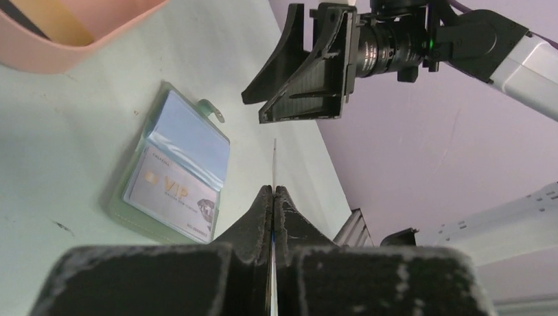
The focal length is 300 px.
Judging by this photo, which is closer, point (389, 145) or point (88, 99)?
point (88, 99)

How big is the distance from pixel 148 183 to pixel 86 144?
52mm

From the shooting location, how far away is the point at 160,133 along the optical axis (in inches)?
10.29

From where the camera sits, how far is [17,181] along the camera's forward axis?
0.169m

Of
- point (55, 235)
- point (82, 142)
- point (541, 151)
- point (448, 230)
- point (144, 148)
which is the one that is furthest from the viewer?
point (541, 151)

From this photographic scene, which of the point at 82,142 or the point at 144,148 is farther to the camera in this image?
the point at 144,148

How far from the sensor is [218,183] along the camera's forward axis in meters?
0.307

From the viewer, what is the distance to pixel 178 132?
11.06 inches

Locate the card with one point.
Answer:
(274,160)

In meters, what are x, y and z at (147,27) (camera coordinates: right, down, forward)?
(-0.142, -0.141, 0.315)

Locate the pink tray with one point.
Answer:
(87, 44)

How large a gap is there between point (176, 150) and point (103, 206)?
8.2 centimetres

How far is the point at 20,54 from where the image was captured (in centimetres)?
17.4

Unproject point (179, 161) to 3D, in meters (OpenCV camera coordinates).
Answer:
(-0.091, 0.003, 0.270)

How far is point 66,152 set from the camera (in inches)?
7.79

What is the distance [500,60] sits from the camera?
28.9 cm

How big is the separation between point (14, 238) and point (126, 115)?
123 millimetres

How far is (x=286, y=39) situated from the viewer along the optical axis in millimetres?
322

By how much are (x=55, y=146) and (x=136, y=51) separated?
13.7 cm
